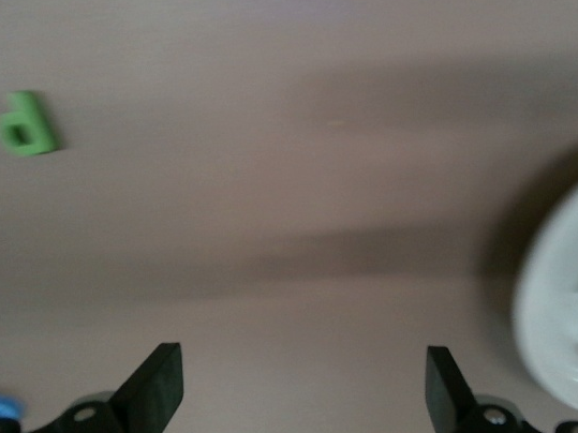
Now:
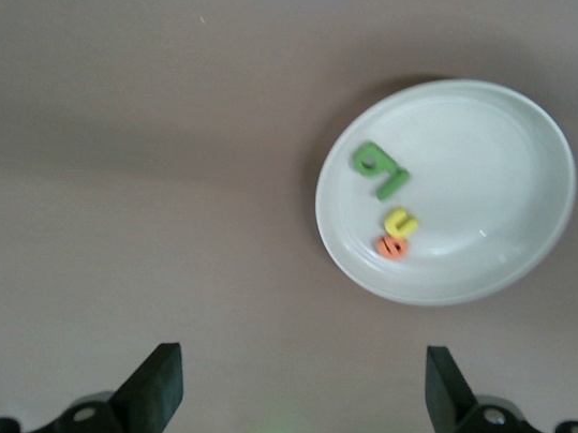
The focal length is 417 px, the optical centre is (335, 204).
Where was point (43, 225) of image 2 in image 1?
hidden
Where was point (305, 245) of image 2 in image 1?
[491, 366]
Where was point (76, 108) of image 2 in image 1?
[191, 255]
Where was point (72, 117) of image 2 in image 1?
[186, 266]
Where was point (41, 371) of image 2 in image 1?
out of view
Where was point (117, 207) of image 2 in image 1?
[248, 361]
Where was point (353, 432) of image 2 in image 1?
out of view
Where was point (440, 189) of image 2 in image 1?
out of view
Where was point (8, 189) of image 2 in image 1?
[119, 363]
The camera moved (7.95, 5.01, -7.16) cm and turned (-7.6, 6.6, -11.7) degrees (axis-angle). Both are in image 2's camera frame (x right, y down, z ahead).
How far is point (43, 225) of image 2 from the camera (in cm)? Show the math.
In image 1: hidden, so can't triangulate
Depth ≈ 36.6 cm
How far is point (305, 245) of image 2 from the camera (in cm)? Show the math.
In image 1: (491, 366)
Lens distortion: small
With the camera's turn undone = (491, 366) rotated by (7.6, -6.6, 11.7) degrees = (405, 323)
Disparity in x = 405 - 305 = 100 px
Pixels from centre = 405 - 335 = 70 px
Depth = (focal length * move right - pixels from centre * move ahead) / disparity = (417 * 7.95 - 70 * (-7.16)) / 100 = (3315.15 - (-501.2)) / 100 = 3816.35 / 100 = 38.2 cm
